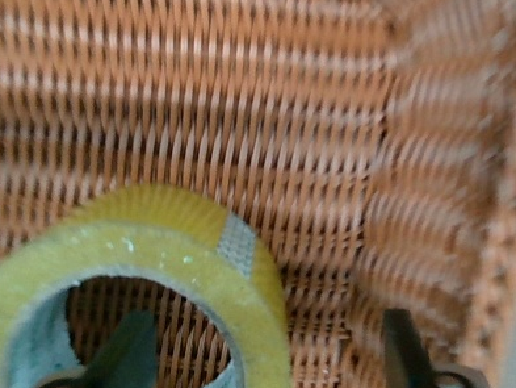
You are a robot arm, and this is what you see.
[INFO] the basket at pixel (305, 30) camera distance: 0.193 m
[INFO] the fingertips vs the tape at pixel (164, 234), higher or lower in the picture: Lower
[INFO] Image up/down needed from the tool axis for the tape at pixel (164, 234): Up
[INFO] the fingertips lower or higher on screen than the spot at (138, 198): Lower
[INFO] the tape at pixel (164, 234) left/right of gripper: Left
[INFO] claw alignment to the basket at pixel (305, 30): Right by 0.013 m, up by 0.099 m
